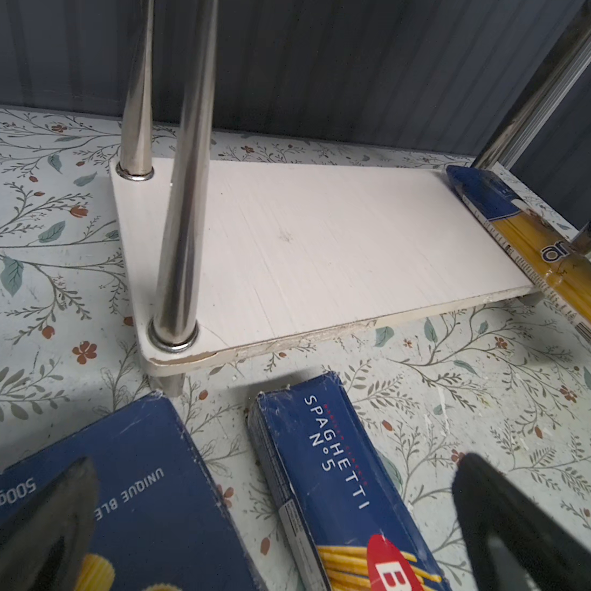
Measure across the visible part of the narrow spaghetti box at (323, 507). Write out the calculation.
Actual size ≈ 7.2 cm
Endpoints: (284, 529), (387, 474)
Size in the image = √((387 - 284)² + (529 - 474)²) = 117 px
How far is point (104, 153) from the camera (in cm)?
42.7
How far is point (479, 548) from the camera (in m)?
0.084
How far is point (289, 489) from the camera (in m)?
0.213
